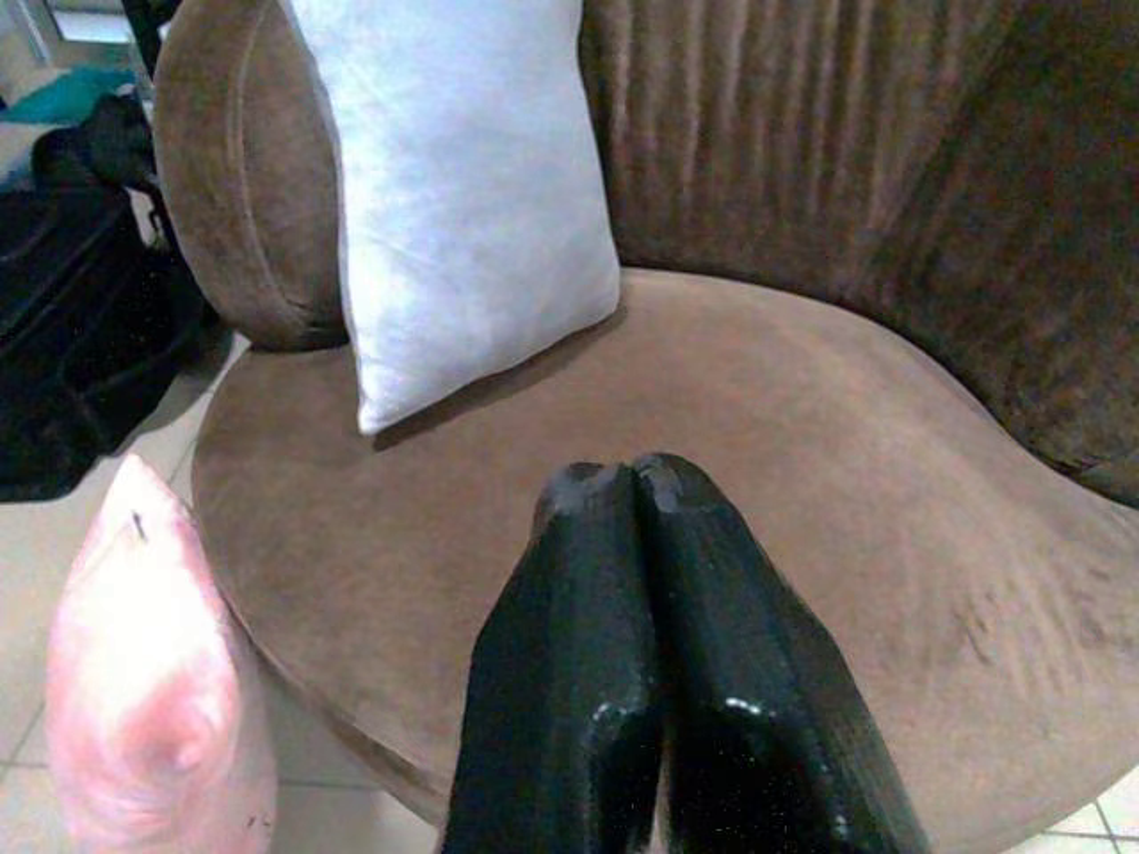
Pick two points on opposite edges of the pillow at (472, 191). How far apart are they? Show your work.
Actual size: about 19.1 cm
Edge pixels: (340, 215), (598, 169)
Size in pixels = sqrt((598 - 340)^2 + (215 - 169)^2) = 262 px
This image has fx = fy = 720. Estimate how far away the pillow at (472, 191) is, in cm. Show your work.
Distance from the camera = focal length * actual size / size in pixels = 720 * 19.1 / 262 = 52.5 cm
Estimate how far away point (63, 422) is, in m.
0.935
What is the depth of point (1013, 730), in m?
0.418
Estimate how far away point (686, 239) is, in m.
0.705
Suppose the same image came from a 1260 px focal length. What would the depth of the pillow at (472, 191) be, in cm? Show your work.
Distance from the camera = focal length * actual size / size in pixels = 1260 * 19.1 / 262 = 91.9 cm
